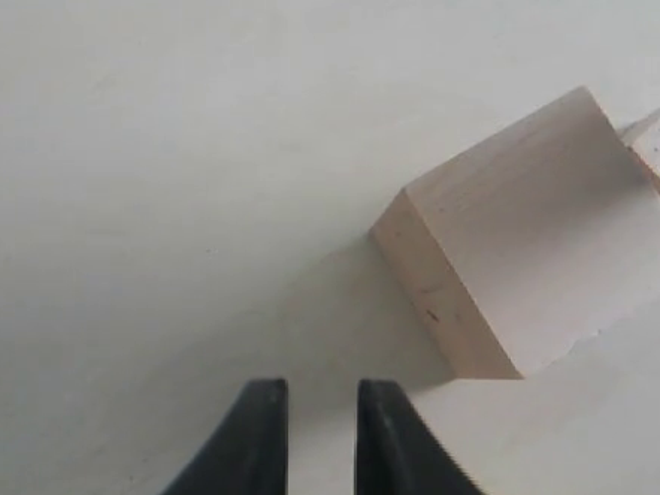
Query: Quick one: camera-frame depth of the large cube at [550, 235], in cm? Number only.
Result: 25.7
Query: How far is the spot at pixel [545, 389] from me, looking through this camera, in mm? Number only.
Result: 329
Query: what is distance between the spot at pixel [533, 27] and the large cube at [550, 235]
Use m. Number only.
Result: 0.146
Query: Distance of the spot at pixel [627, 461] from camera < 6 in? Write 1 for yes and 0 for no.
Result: 0
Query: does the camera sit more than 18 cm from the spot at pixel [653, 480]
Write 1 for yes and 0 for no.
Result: 1
